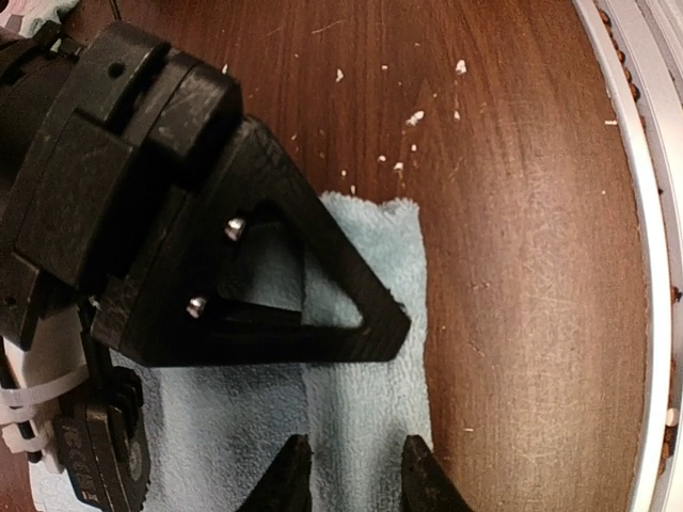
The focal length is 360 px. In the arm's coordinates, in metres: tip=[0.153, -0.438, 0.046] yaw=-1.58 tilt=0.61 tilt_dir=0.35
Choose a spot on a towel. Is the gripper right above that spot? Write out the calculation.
Towel: pixel (219, 424)
Where the gripper would land: (369, 430)
Gap right in the image ≈ -0.060 m
Gap up in the image ≈ -0.006 m
Image right, in the arm's axes = (cos(yaw), sin(yaw)) = (cos(-1.58), sin(-1.58)) = (-0.009, -1.000)
Image up, in the arm's axes = (-sin(yaw), cos(yaw)) = (1.000, -0.009)
Move = gap right × image right + gap up × image up = -0.060 × (-0.009, -1.000) + (-0.006) × (1.000, -0.009) = (-0.005, 0.060) m
Target = tip + move = (0.153, -0.438) + (-0.005, 0.060) = (0.148, -0.378) m
Length of the move = √((-0.005)² + 0.060²) = 0.060 m
Lined up (within 0.02 m)? 0.060 ≥ 0.02, so no
